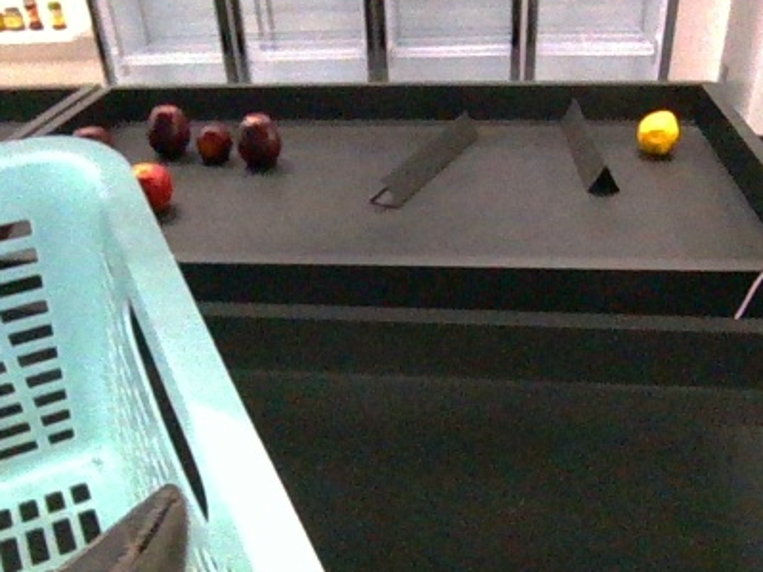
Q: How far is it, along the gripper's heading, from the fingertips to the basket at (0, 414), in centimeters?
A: about 25.7 centimeters
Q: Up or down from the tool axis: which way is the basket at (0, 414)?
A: down
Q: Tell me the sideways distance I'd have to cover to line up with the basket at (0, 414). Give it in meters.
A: 0.234 meters left
